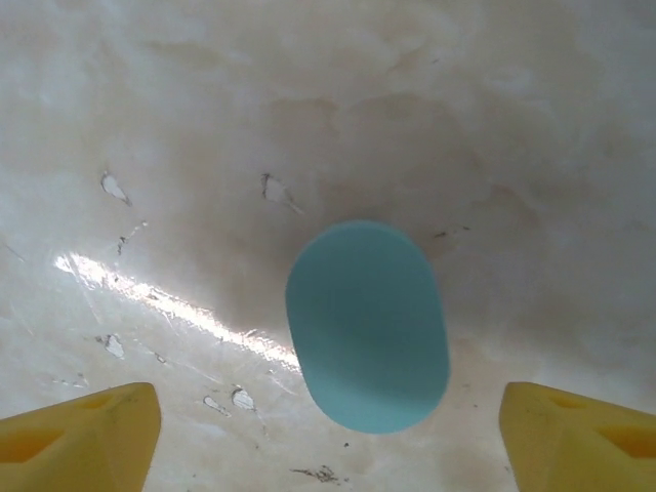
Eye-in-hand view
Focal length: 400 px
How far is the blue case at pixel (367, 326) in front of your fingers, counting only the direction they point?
16 millimetres along the approach axis.

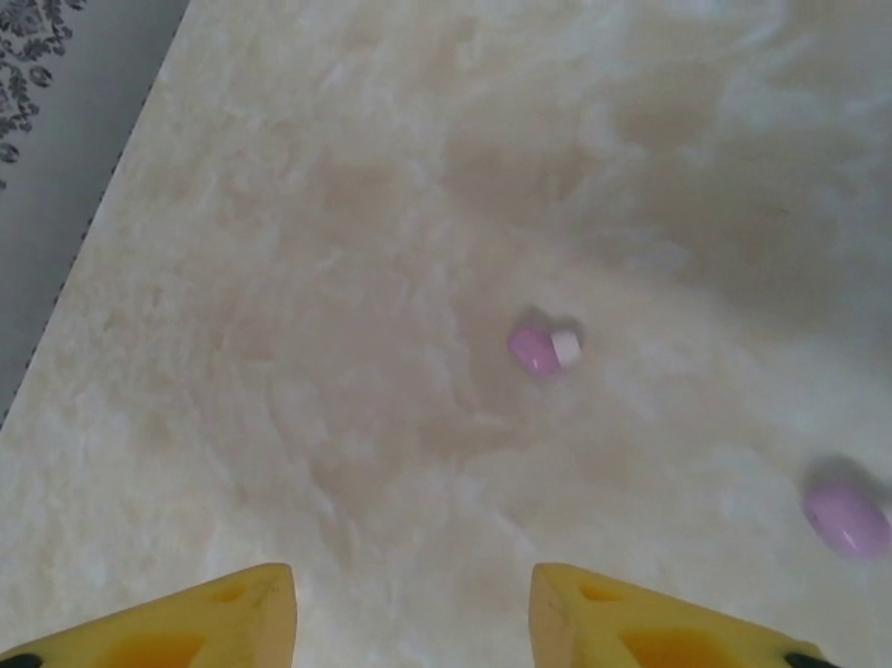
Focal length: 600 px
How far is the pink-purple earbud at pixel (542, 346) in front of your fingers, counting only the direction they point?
129 millimetres along the approach axis.

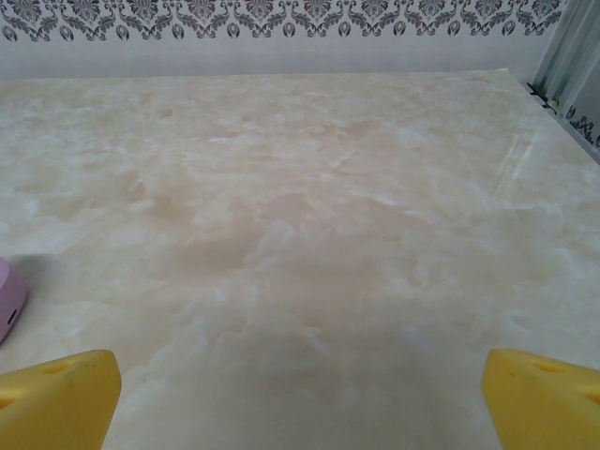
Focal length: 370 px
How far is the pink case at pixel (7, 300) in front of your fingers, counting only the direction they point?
86 millimetres along the approach axis.

